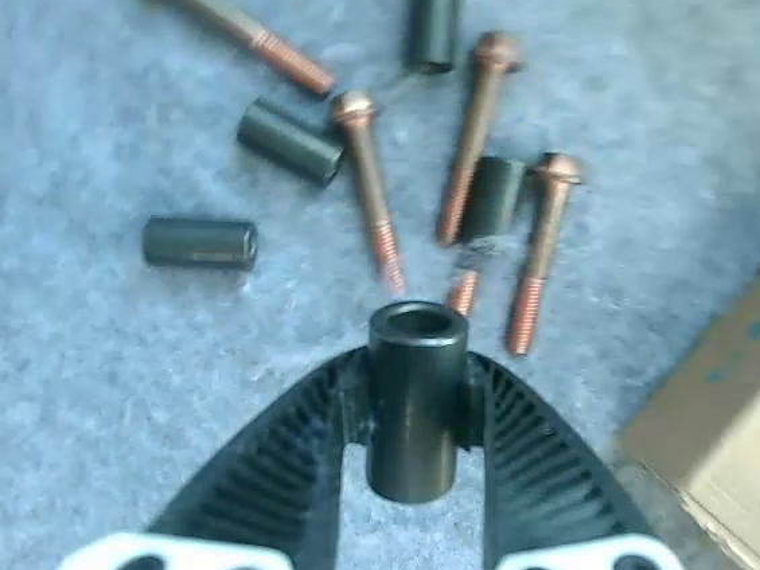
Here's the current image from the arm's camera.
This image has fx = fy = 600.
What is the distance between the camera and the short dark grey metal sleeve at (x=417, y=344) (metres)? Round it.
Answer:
Its depth is about 0.12 m.
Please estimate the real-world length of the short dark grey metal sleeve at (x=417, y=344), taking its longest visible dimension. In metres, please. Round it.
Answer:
Roughly 0.04 m.
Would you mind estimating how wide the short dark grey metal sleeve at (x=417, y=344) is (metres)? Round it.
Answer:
Roughly 0.02 m.
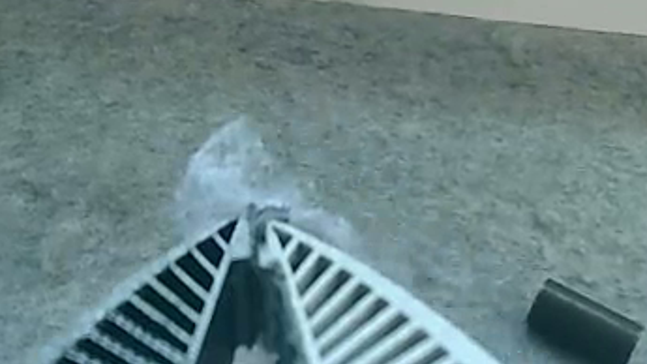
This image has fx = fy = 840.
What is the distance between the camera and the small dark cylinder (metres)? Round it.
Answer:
Its depth is about 0.28 m.
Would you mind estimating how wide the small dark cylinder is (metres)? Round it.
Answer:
Roughly 0.02 m.
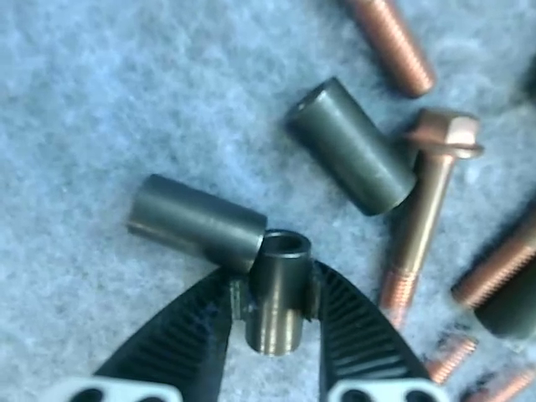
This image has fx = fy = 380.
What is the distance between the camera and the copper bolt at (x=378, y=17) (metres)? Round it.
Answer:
Its depth is about 0.08 m.
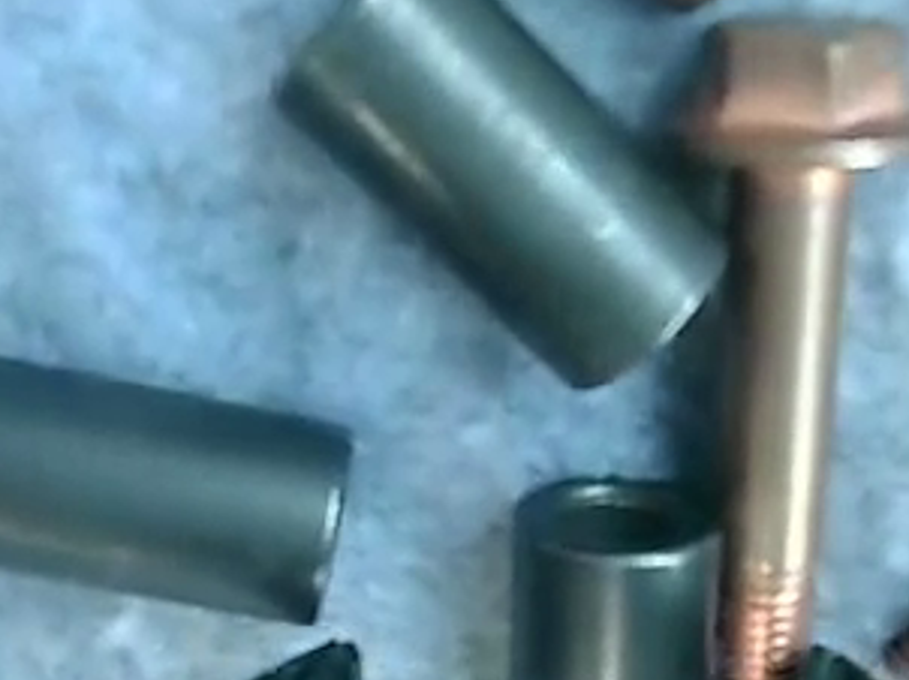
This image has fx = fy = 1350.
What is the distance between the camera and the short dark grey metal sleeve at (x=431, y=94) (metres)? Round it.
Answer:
Its depth is about 0.10 m.
